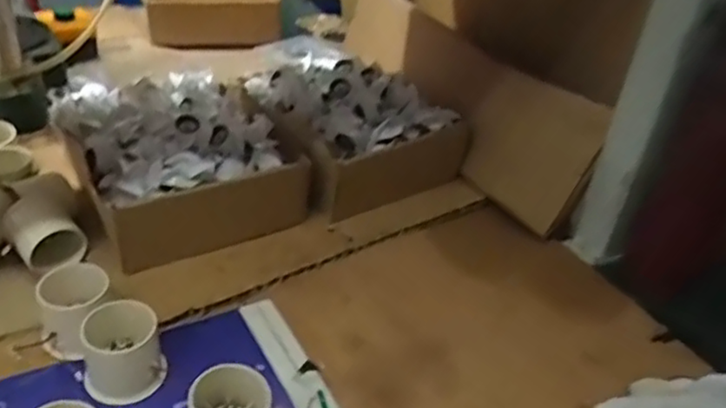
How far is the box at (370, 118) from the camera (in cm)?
72.1
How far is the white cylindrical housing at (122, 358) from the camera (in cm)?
47.0
